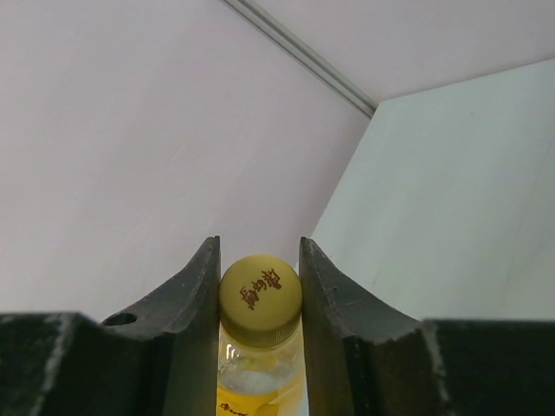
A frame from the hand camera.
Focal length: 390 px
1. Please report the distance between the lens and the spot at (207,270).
10.8 centimeters
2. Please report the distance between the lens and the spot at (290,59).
84.8 centimeters
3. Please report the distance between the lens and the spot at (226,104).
79.9 centimeters
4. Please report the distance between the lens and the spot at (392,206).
67.2 centimeters
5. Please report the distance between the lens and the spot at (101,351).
4.3 centimeters
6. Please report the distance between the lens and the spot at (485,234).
49.9 centimeters
